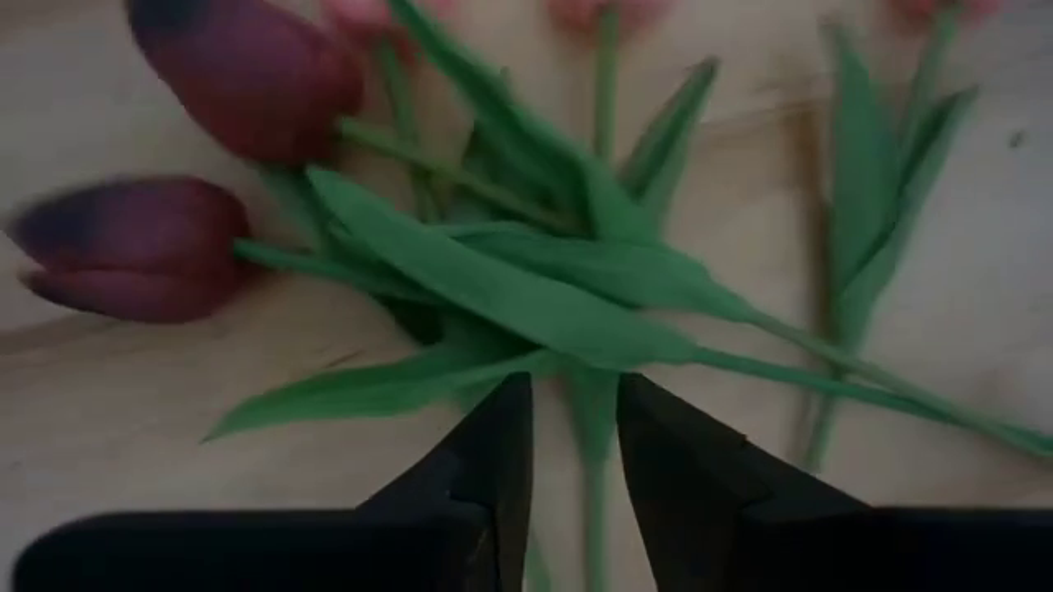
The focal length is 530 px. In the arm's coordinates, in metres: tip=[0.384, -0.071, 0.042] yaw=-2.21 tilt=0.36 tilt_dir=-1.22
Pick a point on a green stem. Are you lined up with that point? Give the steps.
Green stem: pixel (588, 431)
Where the gripper would land: (545, 368)
Error right in the picture ≈ 0.014 m
Error up in the picture ≈ -0.020 m
Picture right, in the arm's axes = (cos(yaw), sin(yaw)) = (cos(-2.21), sin(-2.21)) = (-0.597, -0.803)
Picture up, in the arm's axes = (-sin(yaw), cos(yaw)) = (0.803, -0.597)
Move = error right × picture right + error up × picture up = 0.014 × (-0.597, -0.803) + (-0.020) × (0.803, -0.597) = (-0.024, 0.001) m
Goal = tip + move = (0.384, -0.071) + (-0.024, 0.001) = (0.360, -0.070) m
Distance to move = √((-0.024)² + 0.001²) = 0.024 m
Lined up (within 0.02 m)? 0.024 ≥ 0.02, so no
